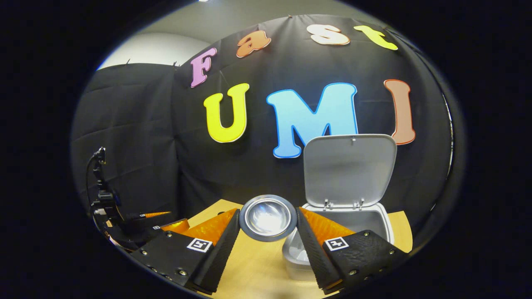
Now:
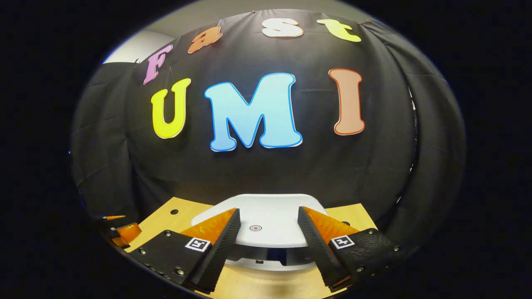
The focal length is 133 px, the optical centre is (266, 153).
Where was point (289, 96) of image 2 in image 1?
[353, 106]
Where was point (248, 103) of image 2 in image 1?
[314, 111]
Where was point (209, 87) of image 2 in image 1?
[271, 93]
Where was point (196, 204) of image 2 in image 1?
hidden
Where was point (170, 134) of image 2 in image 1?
[228, 138]
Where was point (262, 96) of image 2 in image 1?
[327, 105]
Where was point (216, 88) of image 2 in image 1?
[278, 95]
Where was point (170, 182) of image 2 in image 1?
[221, 185]
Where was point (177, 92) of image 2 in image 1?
[235, 97]
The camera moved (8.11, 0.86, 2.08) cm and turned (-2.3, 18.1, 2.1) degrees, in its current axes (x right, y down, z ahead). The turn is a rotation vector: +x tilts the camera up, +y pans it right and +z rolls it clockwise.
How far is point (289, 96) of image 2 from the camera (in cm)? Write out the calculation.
In image 1: (353, 106)
Lens distortion: too large to triangulate
Estimated depth ~ 39.5 cm
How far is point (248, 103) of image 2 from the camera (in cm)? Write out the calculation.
In image 1: (314, 111)
Lens distortion: too large to triangulate
Estimated depth ~ 42.1 cm
